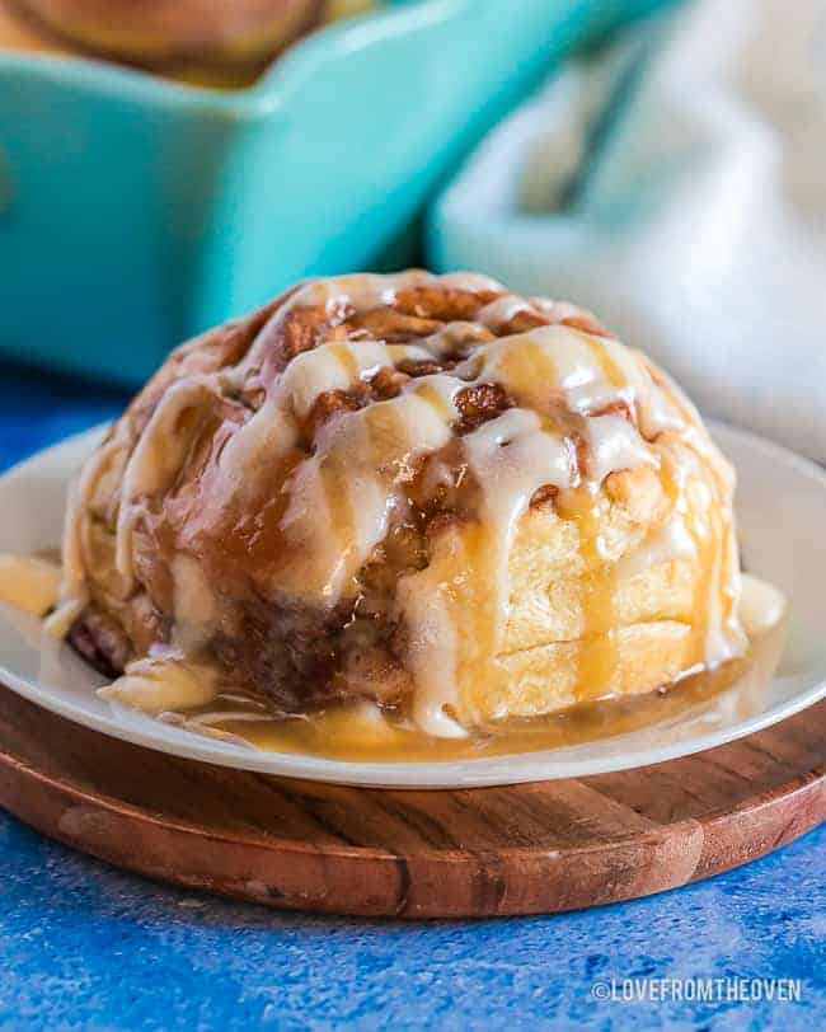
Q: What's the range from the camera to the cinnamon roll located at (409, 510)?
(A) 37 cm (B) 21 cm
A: (A)
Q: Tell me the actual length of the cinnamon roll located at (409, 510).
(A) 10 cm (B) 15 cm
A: (A)
